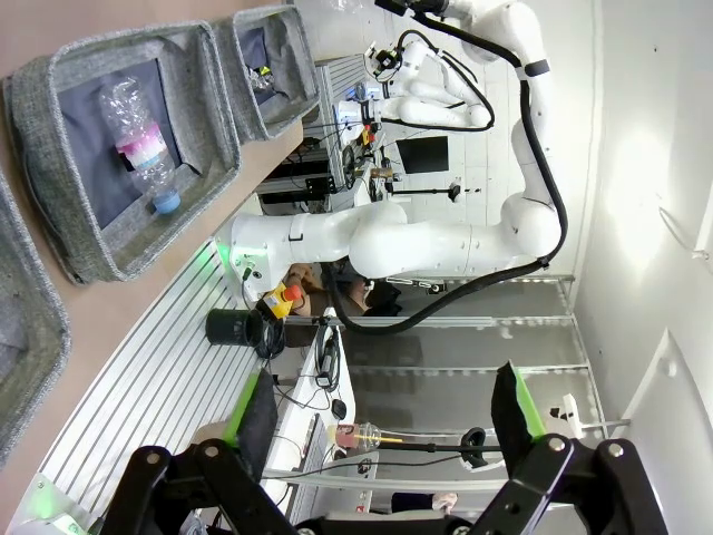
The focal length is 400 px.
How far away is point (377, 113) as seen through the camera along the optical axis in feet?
6.34

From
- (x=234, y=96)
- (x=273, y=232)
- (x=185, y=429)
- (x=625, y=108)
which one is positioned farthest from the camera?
(x=625, y=108)

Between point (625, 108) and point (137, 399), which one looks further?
point (625, 108)

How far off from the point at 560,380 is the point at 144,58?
134.65 inches

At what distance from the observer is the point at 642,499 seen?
68 millimetres

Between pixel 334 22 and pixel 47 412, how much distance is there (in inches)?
136.25

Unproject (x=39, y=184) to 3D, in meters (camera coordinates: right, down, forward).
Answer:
(-0.276, -0.077, 0.263)

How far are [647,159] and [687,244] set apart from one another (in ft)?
2.39

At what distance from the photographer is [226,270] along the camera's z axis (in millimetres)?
885

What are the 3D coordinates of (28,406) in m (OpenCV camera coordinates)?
(-0.234, 0.093, 0.204)

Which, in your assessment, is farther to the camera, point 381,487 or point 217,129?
point 381,487

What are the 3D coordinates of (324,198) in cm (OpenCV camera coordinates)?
(-18.8, -39.9, 210.5)

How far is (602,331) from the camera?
114.70 inches

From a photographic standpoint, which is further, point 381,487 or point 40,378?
point 381,487

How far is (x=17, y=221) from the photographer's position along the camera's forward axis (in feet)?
0.65

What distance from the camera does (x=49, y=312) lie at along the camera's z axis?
0.24 metres

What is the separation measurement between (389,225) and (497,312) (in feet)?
10.44

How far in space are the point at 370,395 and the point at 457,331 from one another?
1.00 metres

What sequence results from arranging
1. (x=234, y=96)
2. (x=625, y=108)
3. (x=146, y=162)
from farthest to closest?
(x=625, y=108), (x=234, y=96), (x=146, y=162)

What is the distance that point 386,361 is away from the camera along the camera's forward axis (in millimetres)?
3479

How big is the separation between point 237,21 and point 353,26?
2912 millimetres

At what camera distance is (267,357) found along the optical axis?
1071mm

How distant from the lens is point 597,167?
3.02 metres
